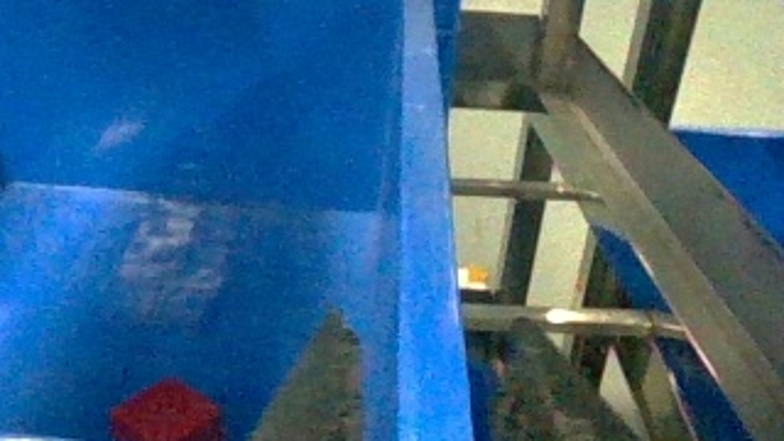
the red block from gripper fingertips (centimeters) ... 34.7
